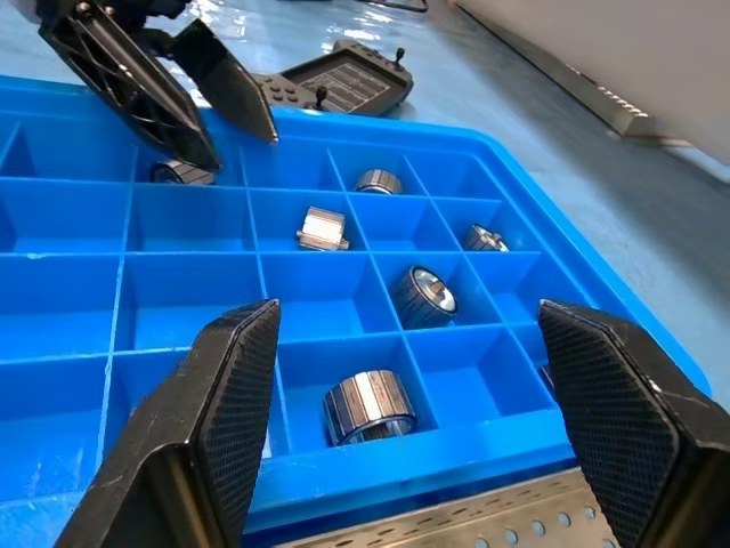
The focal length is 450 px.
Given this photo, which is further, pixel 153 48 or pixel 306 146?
pixel 306 146

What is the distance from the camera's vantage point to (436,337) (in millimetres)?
196

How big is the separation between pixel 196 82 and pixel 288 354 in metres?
0.151

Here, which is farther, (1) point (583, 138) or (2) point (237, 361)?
(1) point (583, 138)

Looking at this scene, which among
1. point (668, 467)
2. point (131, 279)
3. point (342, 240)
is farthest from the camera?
point (342, 240)

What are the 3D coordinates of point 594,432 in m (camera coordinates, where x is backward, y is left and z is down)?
(-0.079, -0.042, 0.028)

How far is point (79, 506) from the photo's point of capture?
53 mm

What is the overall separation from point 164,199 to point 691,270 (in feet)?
1.360

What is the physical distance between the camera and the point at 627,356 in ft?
0.238

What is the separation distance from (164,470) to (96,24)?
177mm

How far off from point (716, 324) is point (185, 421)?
0.395m

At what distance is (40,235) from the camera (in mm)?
205

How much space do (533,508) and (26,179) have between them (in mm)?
253

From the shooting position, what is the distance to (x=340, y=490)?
12.0cm

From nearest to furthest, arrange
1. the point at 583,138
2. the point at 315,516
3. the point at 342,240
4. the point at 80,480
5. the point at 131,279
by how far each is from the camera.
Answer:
the point at 315,516 < the point at 80,480 < the point at 131,279 < the point at 342,240 < the point at 583,138

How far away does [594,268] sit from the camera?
23.4 cm

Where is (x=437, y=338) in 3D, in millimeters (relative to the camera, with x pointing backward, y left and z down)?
(-196, -35, 29)

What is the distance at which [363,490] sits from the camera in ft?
0.402

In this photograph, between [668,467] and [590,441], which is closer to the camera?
[668,467]

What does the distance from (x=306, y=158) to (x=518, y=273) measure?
14.2 cm

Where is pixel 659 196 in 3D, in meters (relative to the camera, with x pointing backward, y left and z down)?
(-0.474, -0.323, -0.082)

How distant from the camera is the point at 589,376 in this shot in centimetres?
8.2

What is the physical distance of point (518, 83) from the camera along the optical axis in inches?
25.49
